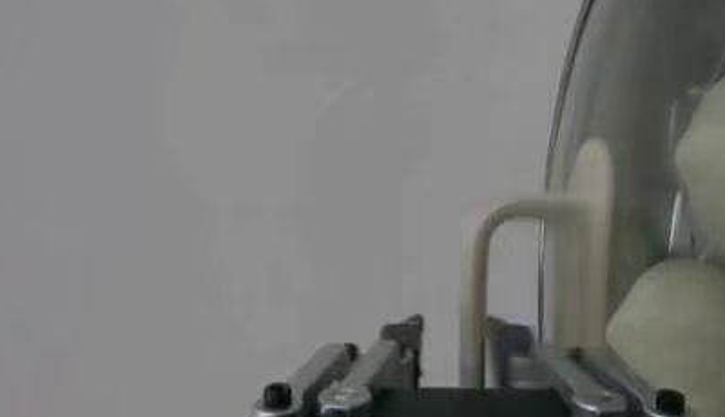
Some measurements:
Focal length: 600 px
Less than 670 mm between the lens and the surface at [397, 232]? yes
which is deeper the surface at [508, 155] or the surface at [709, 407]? From the camera's viewpoint, the farther of the surface at [508, 155] and the surface at [709, 407] is the surface at [508, 155].
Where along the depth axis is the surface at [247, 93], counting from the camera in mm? The surface at [247, 93] appears at a camera distance of 546 mm.
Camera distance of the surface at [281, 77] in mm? Seen from the camera, the surface at [281, 77] lies at a depth of 543 mm.
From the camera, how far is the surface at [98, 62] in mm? The distance from the camera to the surface at [98, 62] comes out to 563 mm.
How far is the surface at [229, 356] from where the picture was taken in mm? In camera coordinates, the surface at [229, 356] has a depth of 552 mm.
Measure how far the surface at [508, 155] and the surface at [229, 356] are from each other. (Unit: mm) Straight-line distance, the surface at [508, 155] to the surface at [229, 356]: 307 mm.
